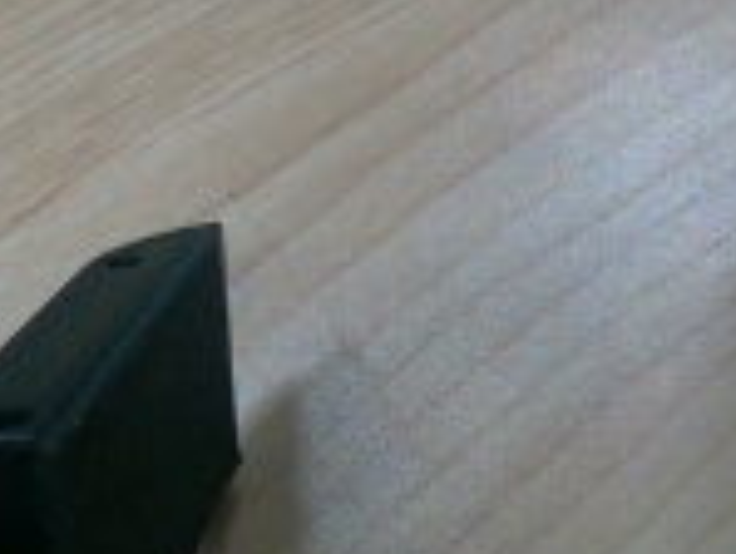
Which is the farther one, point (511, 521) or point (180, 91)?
point (180, 91)

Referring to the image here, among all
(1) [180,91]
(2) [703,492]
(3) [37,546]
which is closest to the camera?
(3) [37,546]

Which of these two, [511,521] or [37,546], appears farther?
[511,521]

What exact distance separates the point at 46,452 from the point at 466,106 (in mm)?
75

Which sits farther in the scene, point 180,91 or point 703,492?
point 180,91

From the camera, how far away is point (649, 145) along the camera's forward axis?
4.81 inches

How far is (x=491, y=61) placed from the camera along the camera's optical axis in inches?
5.12

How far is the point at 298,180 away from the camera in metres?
0.125

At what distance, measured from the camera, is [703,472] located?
0.339 ft

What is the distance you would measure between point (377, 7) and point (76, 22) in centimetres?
3.8

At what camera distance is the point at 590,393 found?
0.357 feet

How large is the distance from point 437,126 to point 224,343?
40 millimetres

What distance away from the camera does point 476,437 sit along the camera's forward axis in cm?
10.8

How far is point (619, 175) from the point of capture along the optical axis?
121 millimetres

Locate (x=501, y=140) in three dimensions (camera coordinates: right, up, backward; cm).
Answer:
(1.6, 1.6, -12.4)

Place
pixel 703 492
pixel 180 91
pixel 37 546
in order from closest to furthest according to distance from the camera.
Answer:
pixel 37 546, pixel 703 492, pixel 180 91

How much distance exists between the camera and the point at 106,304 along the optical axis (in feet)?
0.272

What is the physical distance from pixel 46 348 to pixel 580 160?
67mm

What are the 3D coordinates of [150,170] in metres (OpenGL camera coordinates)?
(-0.025, 0.012, -0.127)

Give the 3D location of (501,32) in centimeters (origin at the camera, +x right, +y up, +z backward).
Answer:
(1.7, 3.0, -13.2)

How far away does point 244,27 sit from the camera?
0.448 feet

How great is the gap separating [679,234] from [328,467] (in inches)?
1.80
